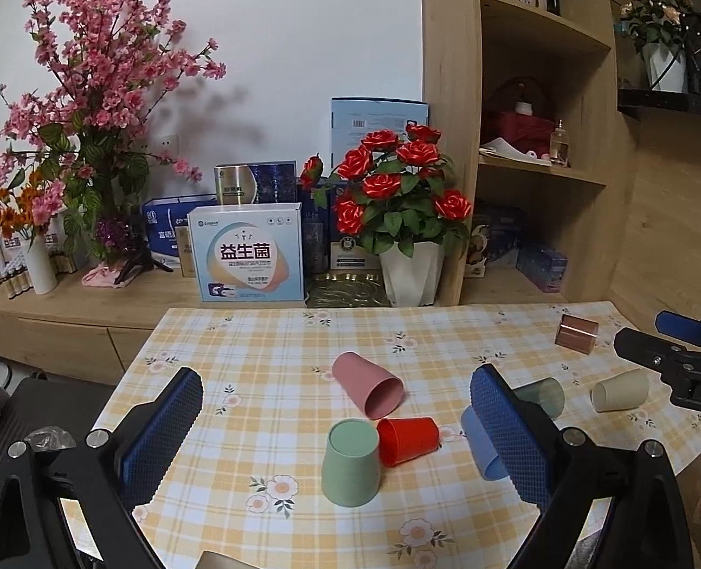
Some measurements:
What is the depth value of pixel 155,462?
0.07 metres

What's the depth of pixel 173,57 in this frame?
0.54 metres

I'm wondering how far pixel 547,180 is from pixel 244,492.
1.13 metres

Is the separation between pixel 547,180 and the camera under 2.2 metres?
yes

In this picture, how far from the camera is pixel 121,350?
0.74 metres

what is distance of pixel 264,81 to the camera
0.83 metres

